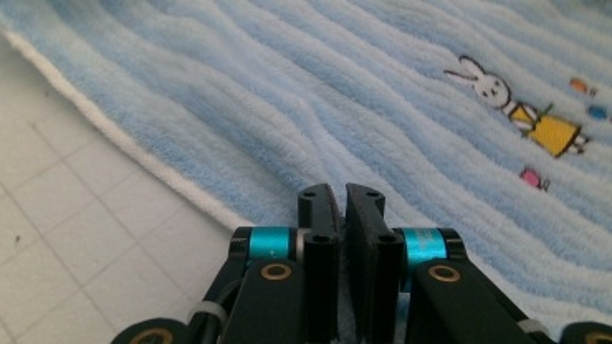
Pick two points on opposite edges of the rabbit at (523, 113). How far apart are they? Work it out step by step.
Real size ≈ 5.5 cm
Edges: (468, 76), (582, 152)
Size in pixels = √((582 − 468)² + (152 − 76)²) = 137 px
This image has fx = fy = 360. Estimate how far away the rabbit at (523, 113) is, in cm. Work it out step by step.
Depth = focal length × real size / size in pixels = 360 × 5.5 / 137 = 14.5 cm
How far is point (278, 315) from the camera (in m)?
0.06
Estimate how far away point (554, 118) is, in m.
0.15
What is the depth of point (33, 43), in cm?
16.3
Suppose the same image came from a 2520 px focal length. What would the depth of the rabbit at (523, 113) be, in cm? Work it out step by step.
Depth = focal length × real size / size in pixels = 2520 × 5.5 / 137 = 101.2 cm
